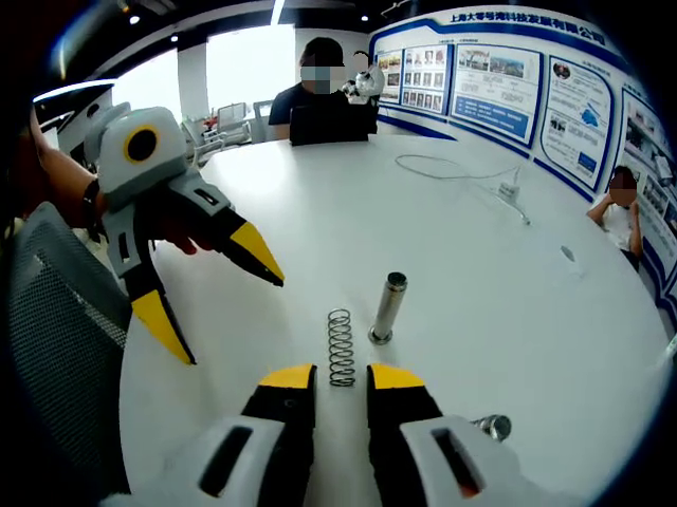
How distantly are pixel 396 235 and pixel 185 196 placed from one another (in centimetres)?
20.3

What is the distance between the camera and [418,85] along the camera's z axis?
238.0cm

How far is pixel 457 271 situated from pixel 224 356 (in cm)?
21.1

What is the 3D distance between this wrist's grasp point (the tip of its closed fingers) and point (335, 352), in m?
0.014

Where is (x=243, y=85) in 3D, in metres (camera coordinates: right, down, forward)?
(-1.844, -3.279, 2.871)

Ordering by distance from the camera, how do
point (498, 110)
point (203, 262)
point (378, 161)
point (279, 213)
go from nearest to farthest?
point (203, 262)
point (279, 213)
point (378, 161)
point (498, 110)

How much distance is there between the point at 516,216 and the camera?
0.983ft

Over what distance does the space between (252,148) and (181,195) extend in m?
0.535

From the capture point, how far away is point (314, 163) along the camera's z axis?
41.5 centimetres

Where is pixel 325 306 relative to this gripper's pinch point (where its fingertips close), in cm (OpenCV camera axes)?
(-1.7, -2.7, 4.0)

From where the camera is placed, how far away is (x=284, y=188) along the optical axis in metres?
0.321

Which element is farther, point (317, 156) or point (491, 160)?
point (491, 160)

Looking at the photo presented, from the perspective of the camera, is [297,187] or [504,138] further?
[504,138]

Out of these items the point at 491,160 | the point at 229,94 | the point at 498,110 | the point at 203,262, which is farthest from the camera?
the point at 229,94

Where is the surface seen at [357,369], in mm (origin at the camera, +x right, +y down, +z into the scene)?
(9, 69, 128)

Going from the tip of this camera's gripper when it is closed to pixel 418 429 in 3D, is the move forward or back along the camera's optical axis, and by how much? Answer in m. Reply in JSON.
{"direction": "back", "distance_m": 0.079}

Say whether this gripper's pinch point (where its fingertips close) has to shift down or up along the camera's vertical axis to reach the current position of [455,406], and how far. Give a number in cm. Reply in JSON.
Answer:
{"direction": "down", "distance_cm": 3.0}

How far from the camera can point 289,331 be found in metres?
0.147

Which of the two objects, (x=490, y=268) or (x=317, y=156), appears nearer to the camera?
(x=490, y=268)

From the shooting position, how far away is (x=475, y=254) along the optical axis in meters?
0.216

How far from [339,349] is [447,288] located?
0.109m

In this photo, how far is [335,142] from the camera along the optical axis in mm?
570

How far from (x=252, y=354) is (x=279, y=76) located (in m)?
4.668

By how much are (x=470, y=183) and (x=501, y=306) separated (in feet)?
1.069

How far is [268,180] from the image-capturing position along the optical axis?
0.350 m

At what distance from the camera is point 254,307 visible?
0.160 meters

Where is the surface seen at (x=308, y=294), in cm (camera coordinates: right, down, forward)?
(-2.7, 2.7, 17.3)
